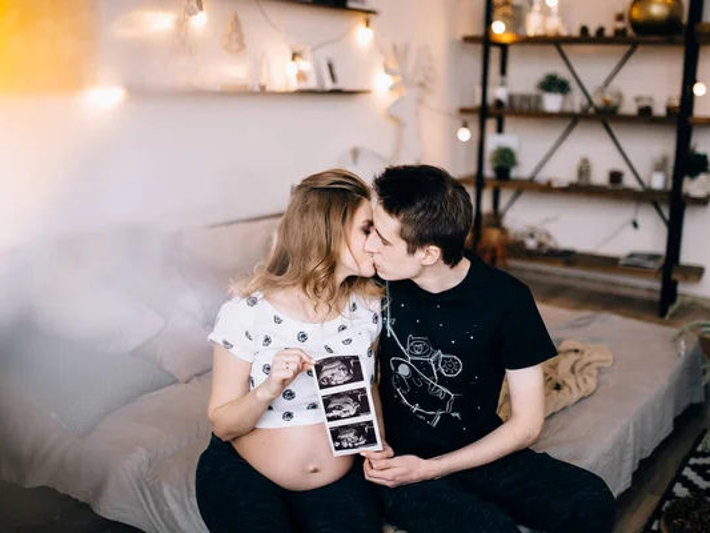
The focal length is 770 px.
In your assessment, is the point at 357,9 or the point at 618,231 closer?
the point at 357,9

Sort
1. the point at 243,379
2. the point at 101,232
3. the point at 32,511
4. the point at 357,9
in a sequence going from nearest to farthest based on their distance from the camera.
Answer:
the point at 243,379
the point at 32,511
the point at 101,232
the point at 357,9

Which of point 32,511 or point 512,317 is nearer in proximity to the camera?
point 512,317

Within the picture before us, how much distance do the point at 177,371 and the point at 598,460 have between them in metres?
1.24

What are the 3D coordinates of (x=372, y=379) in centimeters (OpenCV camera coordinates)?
(4, 24, 166)

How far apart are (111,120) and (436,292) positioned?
160 cm

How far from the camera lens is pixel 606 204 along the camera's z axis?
4719 millimetres

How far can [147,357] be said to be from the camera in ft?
7.75

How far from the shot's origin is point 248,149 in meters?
3.36

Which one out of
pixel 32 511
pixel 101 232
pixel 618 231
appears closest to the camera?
pixel 32 511

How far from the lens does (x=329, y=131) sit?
3827mm

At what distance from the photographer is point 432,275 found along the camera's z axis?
1.63 meters

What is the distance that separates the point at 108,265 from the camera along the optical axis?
251cm

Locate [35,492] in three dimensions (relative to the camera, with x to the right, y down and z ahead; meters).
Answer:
(-0.83, 0.59, 2.01)

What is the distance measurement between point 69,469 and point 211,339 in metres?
0.76

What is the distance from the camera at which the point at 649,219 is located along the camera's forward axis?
4557 mm

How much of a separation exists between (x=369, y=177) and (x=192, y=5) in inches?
53.9

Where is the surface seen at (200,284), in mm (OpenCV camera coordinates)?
(-531, 62, 2655)

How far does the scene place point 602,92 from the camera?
4391mm

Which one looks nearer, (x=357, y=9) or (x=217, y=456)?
(x=217, y=456)

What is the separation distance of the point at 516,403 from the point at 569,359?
3.26 feet

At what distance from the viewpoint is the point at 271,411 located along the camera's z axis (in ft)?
5.13

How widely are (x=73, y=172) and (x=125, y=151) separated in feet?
0.80
